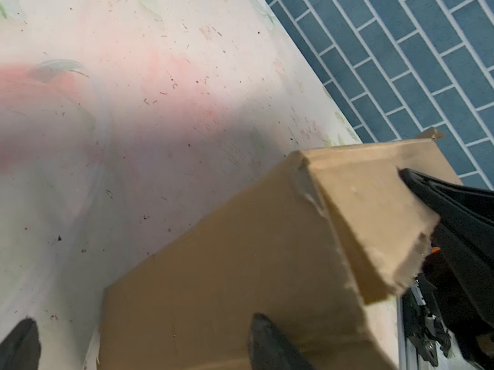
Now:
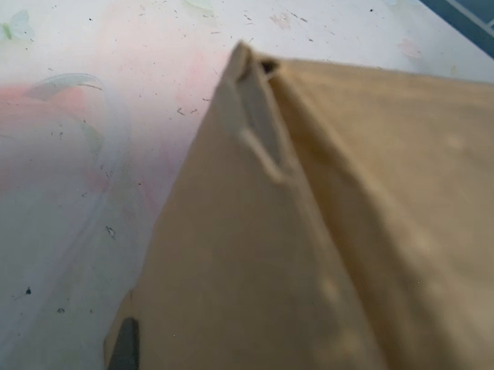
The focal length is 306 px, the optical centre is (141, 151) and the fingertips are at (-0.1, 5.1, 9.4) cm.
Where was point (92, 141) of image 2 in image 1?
[87, 121]
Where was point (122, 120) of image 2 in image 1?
[107, 105]
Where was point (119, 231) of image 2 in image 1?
[115, 193]
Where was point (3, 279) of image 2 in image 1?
[39, 230]
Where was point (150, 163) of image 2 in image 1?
[130, 142]
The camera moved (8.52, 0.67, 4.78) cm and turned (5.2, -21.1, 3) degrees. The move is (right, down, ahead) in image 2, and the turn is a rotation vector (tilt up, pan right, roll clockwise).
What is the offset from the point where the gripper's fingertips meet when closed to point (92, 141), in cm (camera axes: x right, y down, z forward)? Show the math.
In image 1: (87, 121)
Lens distortion: small
Corrected for the turn = (87, 121) rotated by (-5.2, 21.1, -3) degrees = (200, 149)
Shift in x = 200 - 92 = 108 px
Pixels from centre = 200 - 141 = 59 px
Depth = (focal length * move right - pixels from centre * move ahead) / shift = (306 * 8.52 - 59 * 4.78) / 108 = (2607.12 - 282.02) / 108 = 2325.1 / 108 = 21.5 cm
Right of the camera = (x - centre x) * depth / focal length = (92 - 141) * 21.5 / 306 = -3.4 cm
Down from the camera = (y - centre y) * depth / focal length = (141 - 151) * 21.5 / 306 = -0.7 cm
From the fingertips = (right, down, depth) - fingertips = (-3.4, -0.7, 21.5) - (-0.1, 5.1, 9.4) = (-3.3, -5.8, 12.1) cm
Would the fingertips close on that exact spot? no
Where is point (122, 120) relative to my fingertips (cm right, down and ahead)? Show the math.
In image 1: (107, 105)
Lens distortion: small
Corrected for the turn = (107, 105) rotated by (-5.2, 21.1, -3) degrees = (220, 131)
Shift in x = 220 - 122 = 98 px
Pixels from centre = 220 - 141 = 79 px
Depth = (focal length * move right - pixels from centre * move ahead) / shift = (306 * 8.52 - 79 * 4.78) / 98 = (2607.12 - 377.62) / 98 = 2229.5 / 98 = 22.8 cm
Right of the camera = (x - centre x) * depth / focal length = (122 - 141) * 22.8 / 306 = -1.4 cm
Down from the camera = (y - centre y) * depth / focal length = (120 - 151) * 22.8 / 306 = -2.3 cm
From the fingertips = (right, down, depth) - fingertips = (-1.4, -2.3, 22.8) - (-0.1, 5.1, 9.4) = (-1.3, -7.4, 13.4) cm
Would the fingertips close on that exact spot? no
